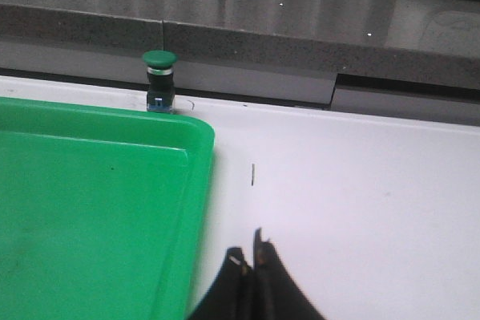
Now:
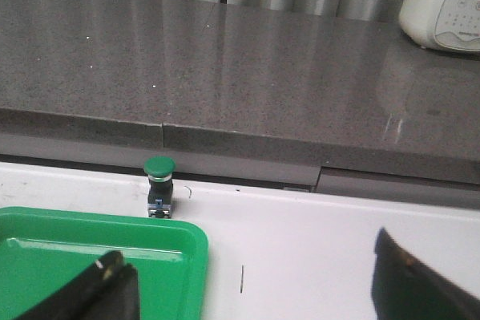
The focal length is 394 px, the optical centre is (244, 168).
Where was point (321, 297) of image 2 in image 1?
[342, 193]
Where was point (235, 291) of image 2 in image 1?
[246, 185]
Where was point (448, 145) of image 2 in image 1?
[475, 51]
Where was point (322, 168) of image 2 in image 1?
[338, 77]
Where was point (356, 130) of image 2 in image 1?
[375, 37]
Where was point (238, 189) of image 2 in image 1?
[245, 105]
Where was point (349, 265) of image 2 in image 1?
[371, 167]
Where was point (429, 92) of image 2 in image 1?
[449, 17]
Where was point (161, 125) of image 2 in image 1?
[161, 22]
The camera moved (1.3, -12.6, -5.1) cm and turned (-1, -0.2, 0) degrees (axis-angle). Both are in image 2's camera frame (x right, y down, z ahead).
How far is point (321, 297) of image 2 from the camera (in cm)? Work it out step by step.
Match in image 1: (342, 193)
Lens distortion: small
Without the rotation = (342, 193) rotated by (1, 0.2, 0) degrees = (343, 186)
Disparity in y = 186 - 297 = -111 px
Pixels from centre = 186 - 168 = 18 px
Depth = (focal length * move down - pixels from centre * move ahead) / disparity = (394 * (-12.6) - 18 * (-5.1)) / (-111) = (-4964.4 - (-91.8)) / (-111) = -4872.6 / (-111) = 43.9 cm
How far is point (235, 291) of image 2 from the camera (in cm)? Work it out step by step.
Match in image 1: (246, 185)
Lens distortion: small
Without the rotation = (246, 185) rotated by (1, 0.2, 0) degrees = (247, 178)
Disparity in y = 178 - 291 = -113 px
Pixels from centre = 178 - 168 = 10 px
Depth = (focal length * move down - pixels from centre * move ahead) / disparity = (394 * (-12.6) - 10 * (-5.1)) / (-113) = (-4964.4 - (-51)) / (-113) = -4913.4 / (-113) = 43.5 cm
